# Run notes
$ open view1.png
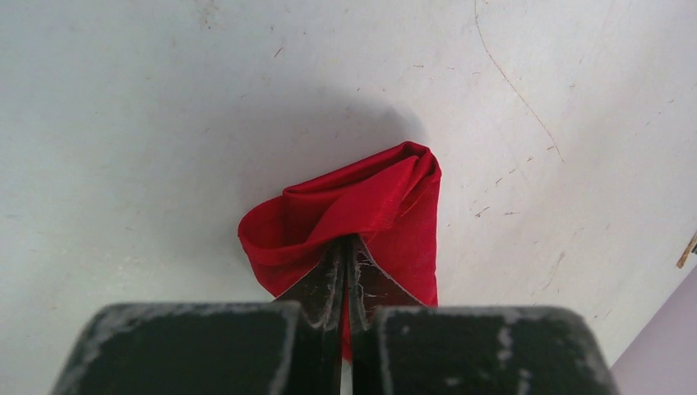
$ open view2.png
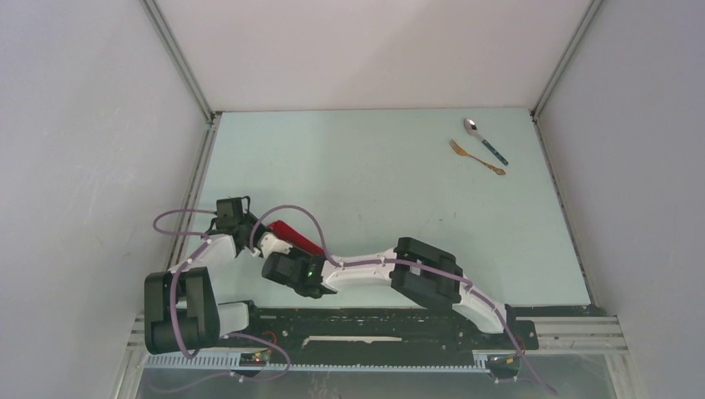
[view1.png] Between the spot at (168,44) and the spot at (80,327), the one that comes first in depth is the spot at (168,44).
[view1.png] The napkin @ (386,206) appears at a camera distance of 14.1 centimeters.
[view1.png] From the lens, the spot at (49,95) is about 8.7 centimeters away.
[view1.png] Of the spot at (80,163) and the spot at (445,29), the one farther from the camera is the spot at (445,29).
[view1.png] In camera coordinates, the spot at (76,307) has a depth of 11.3 centimeters.
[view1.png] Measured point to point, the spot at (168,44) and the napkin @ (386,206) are 9.1 centimeters apart.
